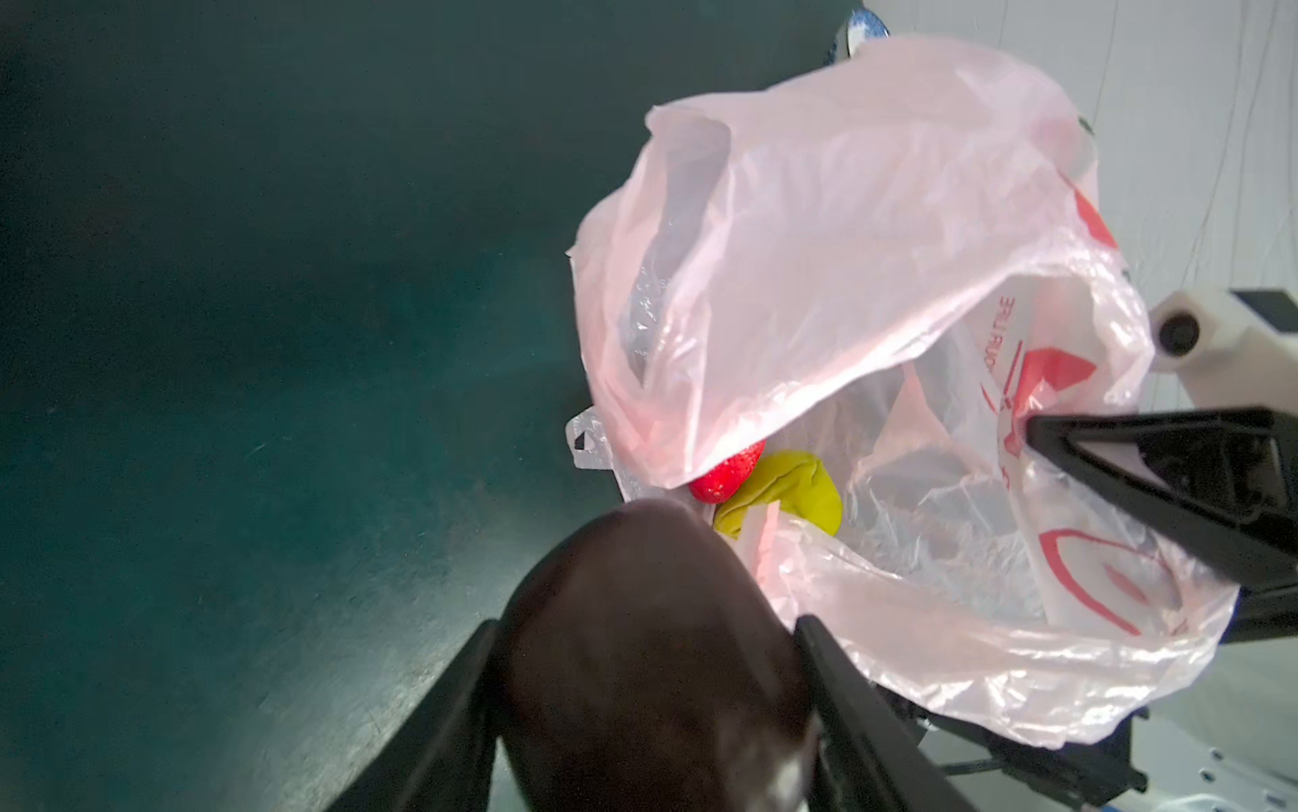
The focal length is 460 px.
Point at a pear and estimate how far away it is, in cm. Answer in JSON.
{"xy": [792, 488], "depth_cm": 31.6}
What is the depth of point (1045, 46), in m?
0.48
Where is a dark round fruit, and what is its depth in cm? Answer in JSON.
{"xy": [647, 634], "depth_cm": 7.2}
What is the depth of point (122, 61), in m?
0.19
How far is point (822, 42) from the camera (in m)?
0.51
